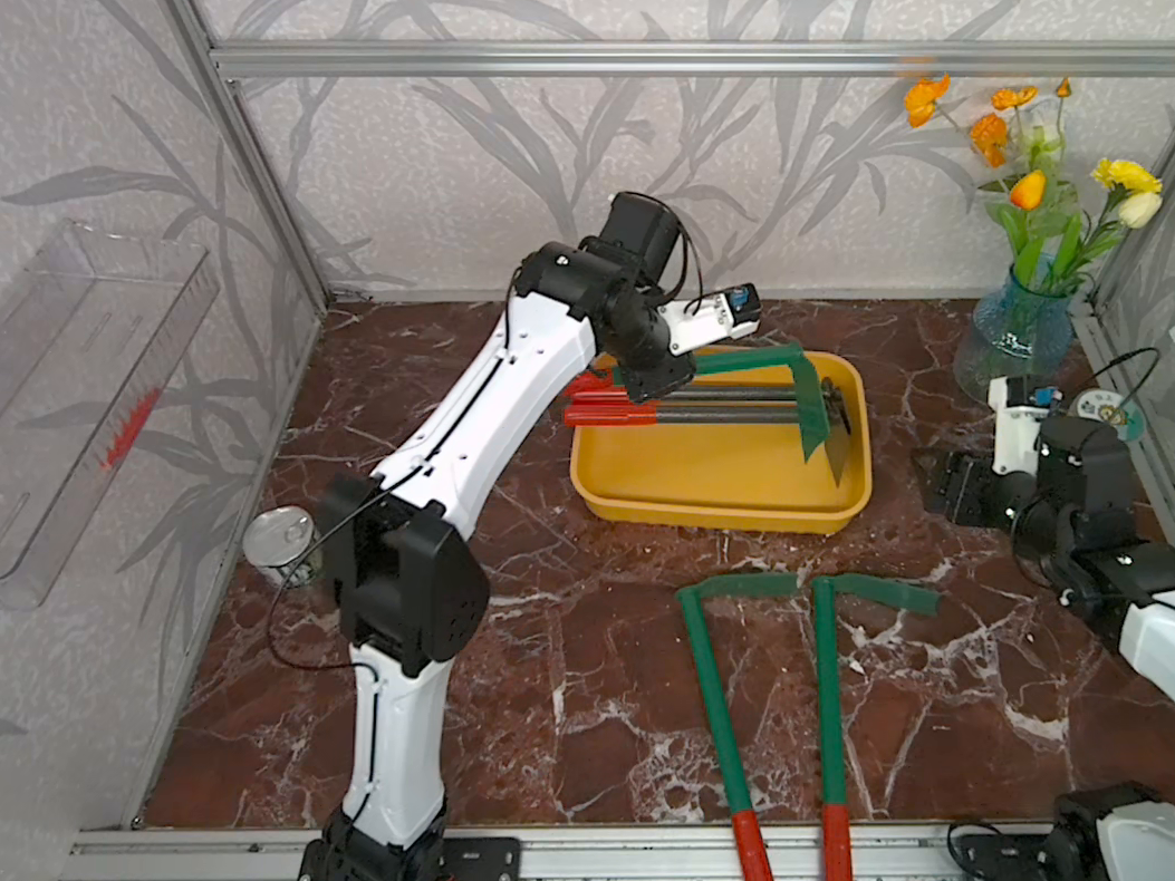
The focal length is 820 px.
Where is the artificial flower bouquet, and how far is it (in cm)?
(1053, 233), 95.8 cm
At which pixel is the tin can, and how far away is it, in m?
(282, 541), 0.919 m
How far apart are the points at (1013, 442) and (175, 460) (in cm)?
89.7
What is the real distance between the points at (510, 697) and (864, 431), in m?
0.501
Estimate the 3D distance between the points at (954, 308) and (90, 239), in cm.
107.7
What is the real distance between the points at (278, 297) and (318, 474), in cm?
29.7
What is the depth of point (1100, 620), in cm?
59.8
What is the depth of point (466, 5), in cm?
93.8
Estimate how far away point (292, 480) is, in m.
1.034
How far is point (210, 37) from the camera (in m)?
0.943
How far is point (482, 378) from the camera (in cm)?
56.0
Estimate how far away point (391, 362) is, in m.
1.162
